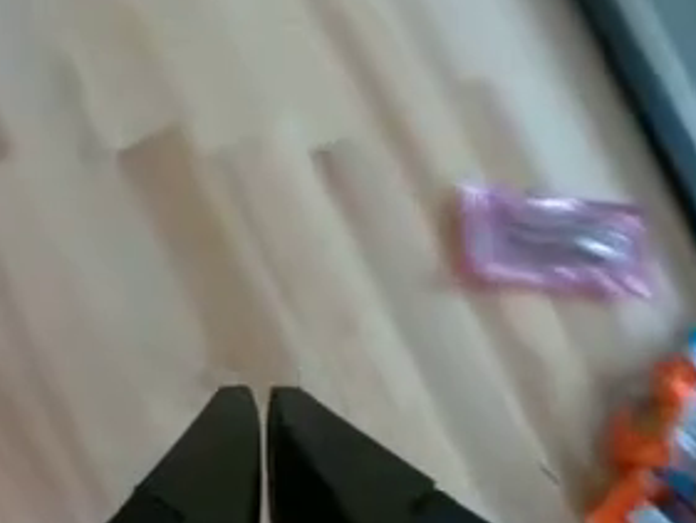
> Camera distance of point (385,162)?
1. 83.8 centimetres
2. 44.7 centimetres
2.
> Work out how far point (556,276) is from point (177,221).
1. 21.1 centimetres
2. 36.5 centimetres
1.
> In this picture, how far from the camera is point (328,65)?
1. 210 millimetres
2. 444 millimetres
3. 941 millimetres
2.
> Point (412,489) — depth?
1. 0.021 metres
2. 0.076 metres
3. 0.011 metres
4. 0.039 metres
2.
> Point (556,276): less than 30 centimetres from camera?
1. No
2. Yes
1.
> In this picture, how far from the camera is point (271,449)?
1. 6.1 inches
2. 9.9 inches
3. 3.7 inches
3.
